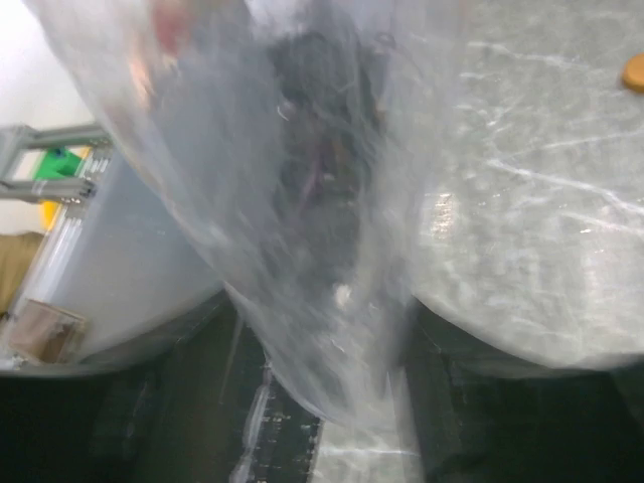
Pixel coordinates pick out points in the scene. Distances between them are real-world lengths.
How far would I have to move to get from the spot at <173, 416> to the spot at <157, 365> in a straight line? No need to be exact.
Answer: 16mm
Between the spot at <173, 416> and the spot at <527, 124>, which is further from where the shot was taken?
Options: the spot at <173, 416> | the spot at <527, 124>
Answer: the spot at <527, 124>
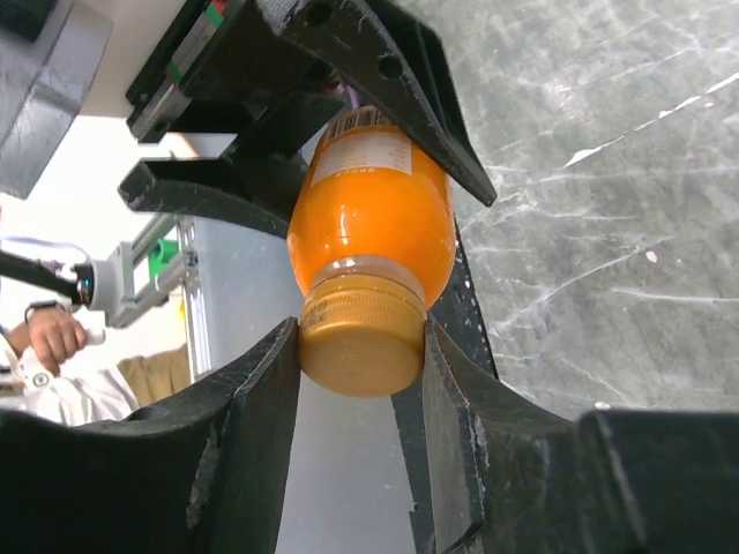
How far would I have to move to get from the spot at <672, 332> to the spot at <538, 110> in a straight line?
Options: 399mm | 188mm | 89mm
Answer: 188mm
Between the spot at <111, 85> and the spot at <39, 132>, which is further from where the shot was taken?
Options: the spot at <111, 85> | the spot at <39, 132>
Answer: the spot at <111, 85>
